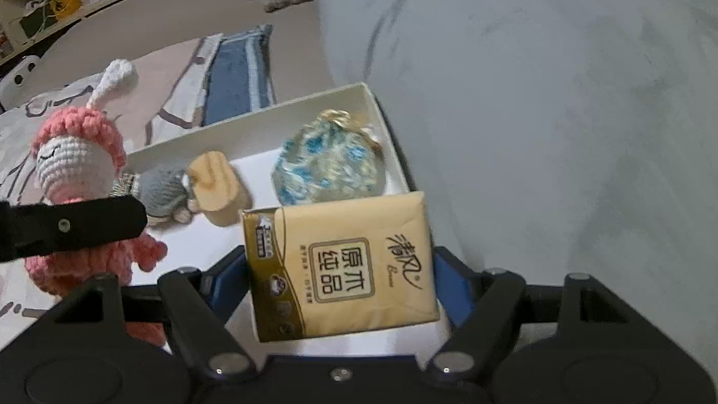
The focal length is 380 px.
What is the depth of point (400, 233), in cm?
12.4
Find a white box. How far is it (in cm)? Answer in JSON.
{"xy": [252, 138], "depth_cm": 38.7}
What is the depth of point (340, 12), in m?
0.459
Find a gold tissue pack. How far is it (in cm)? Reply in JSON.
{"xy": [340, 267], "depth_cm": 12.1}
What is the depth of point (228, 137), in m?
0.383
